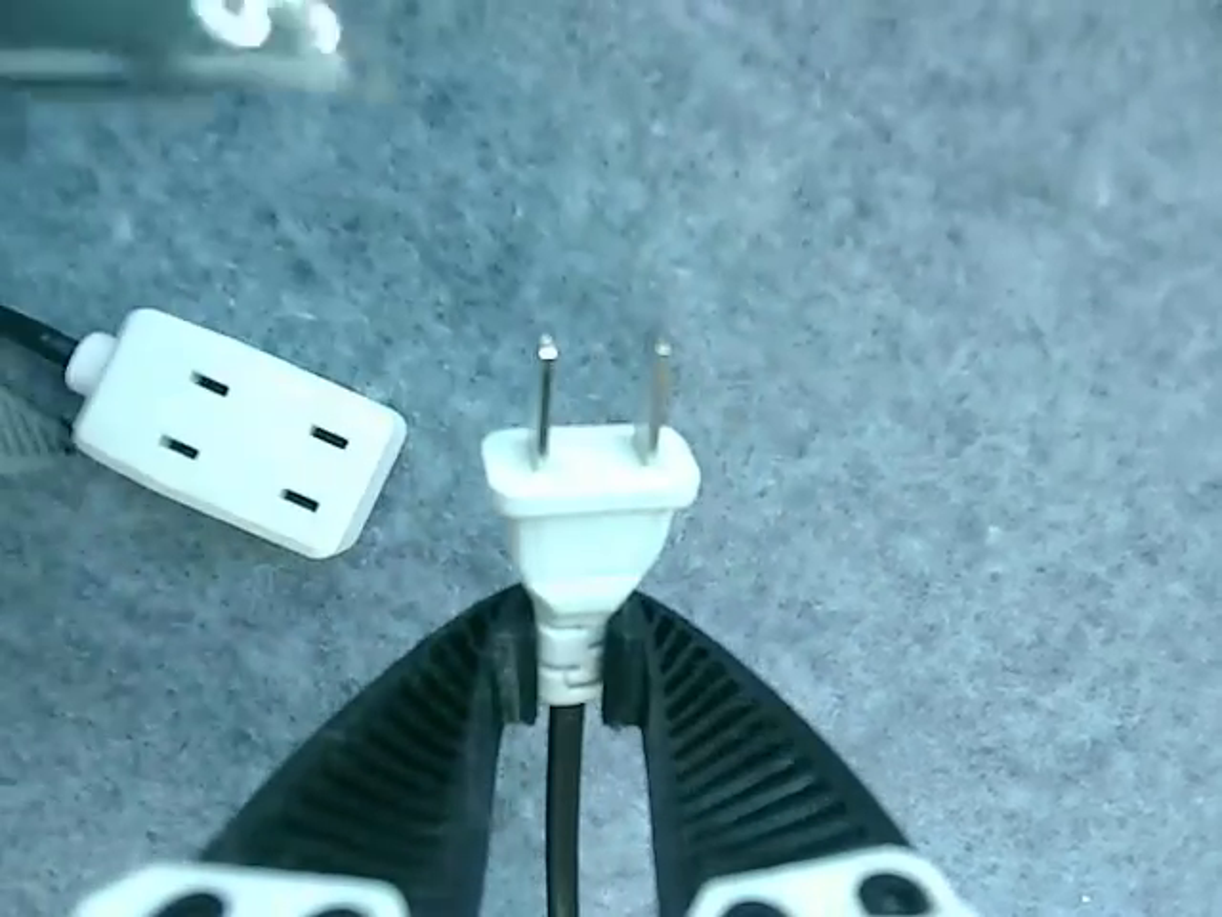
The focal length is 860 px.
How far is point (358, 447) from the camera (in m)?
0.15
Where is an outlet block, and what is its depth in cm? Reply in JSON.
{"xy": [239, 432], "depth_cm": 14.8}
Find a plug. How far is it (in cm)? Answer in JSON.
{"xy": [583, 488], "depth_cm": 10.4}
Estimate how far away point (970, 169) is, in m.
0.16
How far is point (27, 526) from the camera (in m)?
0.17
